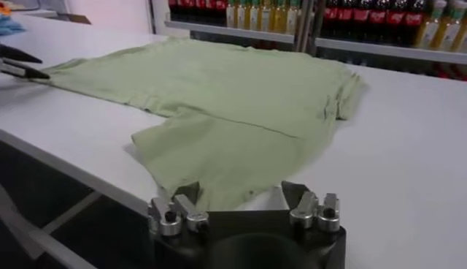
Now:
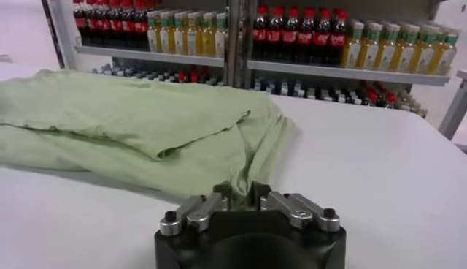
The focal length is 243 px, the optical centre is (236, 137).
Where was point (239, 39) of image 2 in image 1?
[311, 16]
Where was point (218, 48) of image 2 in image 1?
[289, 25]
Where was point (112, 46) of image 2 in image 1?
[195, 21]
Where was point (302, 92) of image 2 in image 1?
hidden
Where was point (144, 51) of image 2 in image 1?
[222, 26]
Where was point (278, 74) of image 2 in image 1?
[344, 52]
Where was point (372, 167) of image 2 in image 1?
[416, 116]
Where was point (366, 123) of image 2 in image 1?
[421, 90]
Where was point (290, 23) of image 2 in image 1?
[363, 2]
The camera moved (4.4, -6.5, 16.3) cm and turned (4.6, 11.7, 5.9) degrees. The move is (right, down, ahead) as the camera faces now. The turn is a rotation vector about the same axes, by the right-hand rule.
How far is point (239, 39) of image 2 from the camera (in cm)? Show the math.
In image 1: (311, 16)
Lens distortion: small
Corrected for the turn = (311, 16) rotated by (-4.6, -11.7, -5.9) degrees = (247, 39)
Disparity in x = 247 - 239 = 8 px, too small to triangulate
Estimated depth ≈ 107.8 cm
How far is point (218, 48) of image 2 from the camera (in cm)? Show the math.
In image 1: (289, 25)
Lens distortion: small
Corrected for the turn = (289, 25) rotated by (-4.6, -11.7, -5.9) degrees = (228, 48)
Disparity in x = 228 - 218 = 10 px
Pixels from centre = 228 - 236 = -8 px
Depth = (focal length · move right - pixels from centre · move ahead) / disparity = (243 · 4.4 - (-8) · 16.3) / 10 = (1069.2 - (-130.4)) / 10 = 1199.6 / 10 = 120.0 cm
